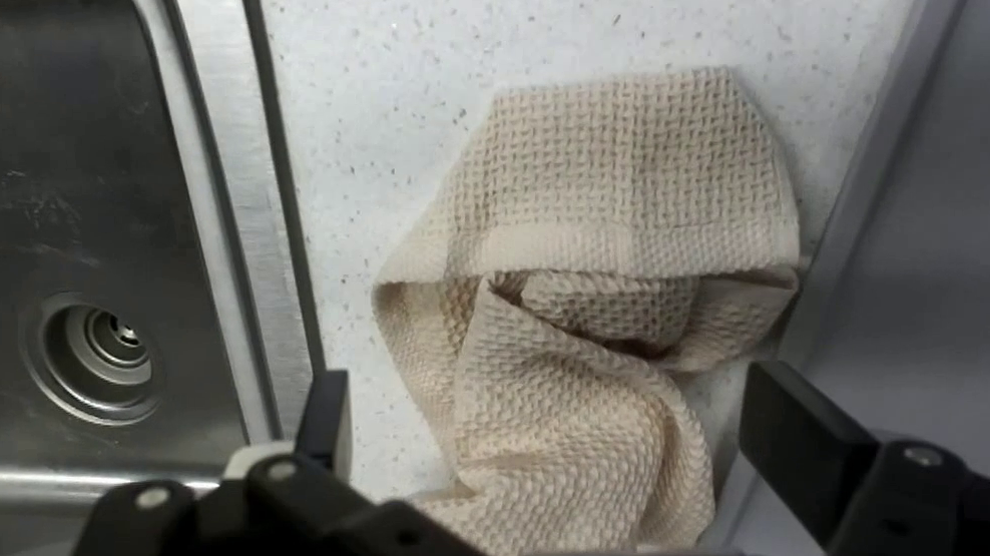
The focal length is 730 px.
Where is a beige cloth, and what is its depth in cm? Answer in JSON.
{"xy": [587, 273], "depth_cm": 26.5}
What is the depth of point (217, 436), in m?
0.560
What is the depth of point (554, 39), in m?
0.268
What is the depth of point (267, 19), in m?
0.282
